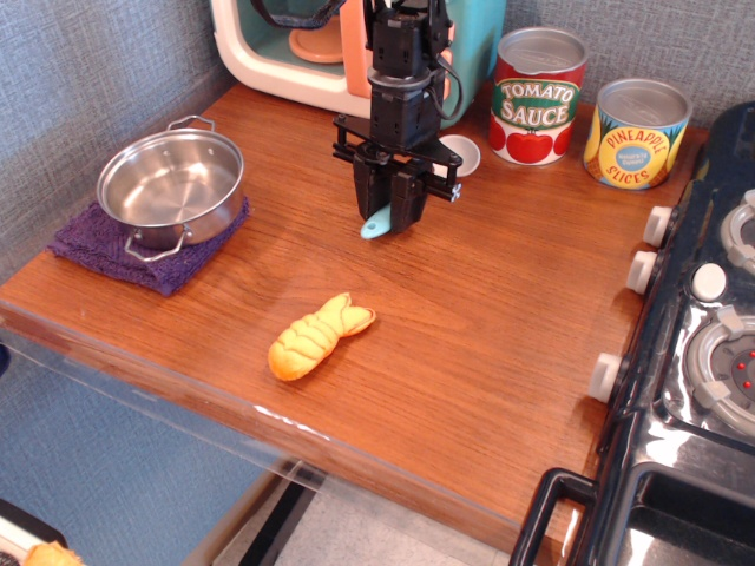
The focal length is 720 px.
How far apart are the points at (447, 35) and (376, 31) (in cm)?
5.1
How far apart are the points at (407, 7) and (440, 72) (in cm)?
4.6
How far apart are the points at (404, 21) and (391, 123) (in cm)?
6.4
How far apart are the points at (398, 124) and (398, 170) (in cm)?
3.7
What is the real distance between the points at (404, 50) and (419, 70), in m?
0.018
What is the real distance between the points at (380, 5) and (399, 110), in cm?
6.5
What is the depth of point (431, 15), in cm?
41.4
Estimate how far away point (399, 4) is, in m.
0.450
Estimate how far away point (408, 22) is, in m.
0.421
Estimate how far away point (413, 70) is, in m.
0.436
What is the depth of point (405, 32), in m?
0.424
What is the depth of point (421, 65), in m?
0.445
